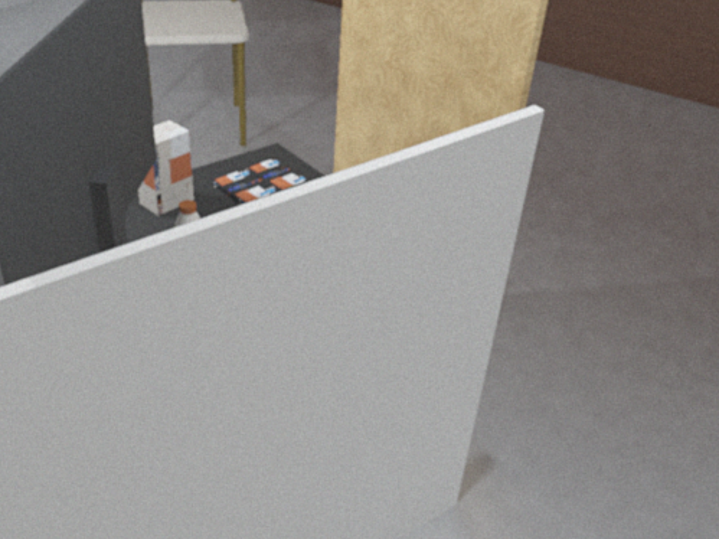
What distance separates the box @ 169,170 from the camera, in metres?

approximately 1.59 m

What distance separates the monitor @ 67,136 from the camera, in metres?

approximately 1.07 m

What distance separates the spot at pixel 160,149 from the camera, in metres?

approximately 1.54 m

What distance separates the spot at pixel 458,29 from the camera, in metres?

approximately 1.59 m

